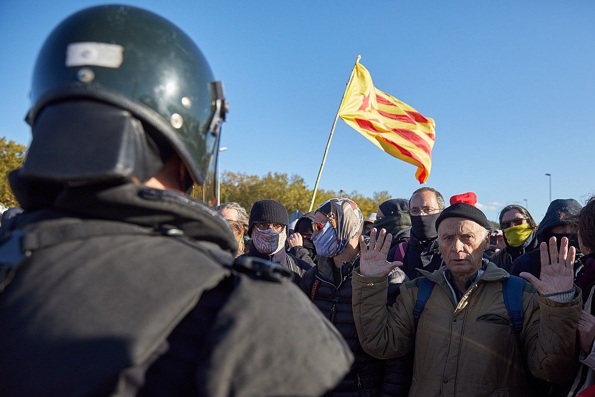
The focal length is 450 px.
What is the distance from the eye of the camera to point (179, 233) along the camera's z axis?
1.16 metres

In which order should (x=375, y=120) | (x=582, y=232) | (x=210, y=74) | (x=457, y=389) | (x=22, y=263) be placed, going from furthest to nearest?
(x=375, y=120) > (x=582, y=232) > (x=457, y=389) > (x=210, y=74) > (x=22, y=263)

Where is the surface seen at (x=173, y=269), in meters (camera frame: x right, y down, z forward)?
(-0.29, 0.17, 1.05)

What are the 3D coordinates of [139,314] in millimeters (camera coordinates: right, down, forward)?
(-343, 251, 983)

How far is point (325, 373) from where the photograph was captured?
1.03 m

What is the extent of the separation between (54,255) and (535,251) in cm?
447

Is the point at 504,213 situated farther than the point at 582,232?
Yes

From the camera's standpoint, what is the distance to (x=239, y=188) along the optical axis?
39.8 meters

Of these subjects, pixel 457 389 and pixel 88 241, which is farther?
pixel 457 389

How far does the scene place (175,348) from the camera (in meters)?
1.04

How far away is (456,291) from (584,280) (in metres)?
0.88

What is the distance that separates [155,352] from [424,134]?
876 centimetres

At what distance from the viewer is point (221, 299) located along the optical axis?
3.61 feet

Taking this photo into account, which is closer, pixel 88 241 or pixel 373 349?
pixel 88 241

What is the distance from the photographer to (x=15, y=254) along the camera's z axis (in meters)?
1.04

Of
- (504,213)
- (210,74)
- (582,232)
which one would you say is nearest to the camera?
(210,74)

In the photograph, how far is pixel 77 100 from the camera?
45.8 inches

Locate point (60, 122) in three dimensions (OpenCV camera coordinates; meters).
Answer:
(-0.58, -0.19, 1.12)

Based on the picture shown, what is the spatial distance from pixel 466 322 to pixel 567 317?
1.88 ft

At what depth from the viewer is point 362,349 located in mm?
3334

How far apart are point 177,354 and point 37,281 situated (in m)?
0.35

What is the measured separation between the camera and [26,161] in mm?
1104

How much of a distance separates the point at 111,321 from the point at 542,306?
256 cm
